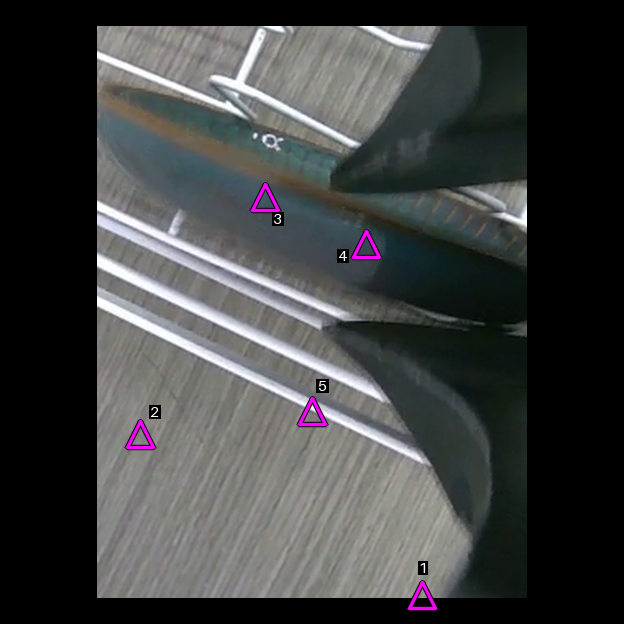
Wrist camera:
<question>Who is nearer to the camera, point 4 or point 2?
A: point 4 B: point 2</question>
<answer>A</answer>
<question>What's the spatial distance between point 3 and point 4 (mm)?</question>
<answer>19 mm</answer>
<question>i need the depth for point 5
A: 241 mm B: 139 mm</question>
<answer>A</answer>
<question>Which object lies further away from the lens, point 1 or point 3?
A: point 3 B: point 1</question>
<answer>B</answer>
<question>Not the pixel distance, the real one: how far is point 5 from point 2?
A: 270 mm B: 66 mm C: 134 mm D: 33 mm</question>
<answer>B</answer>
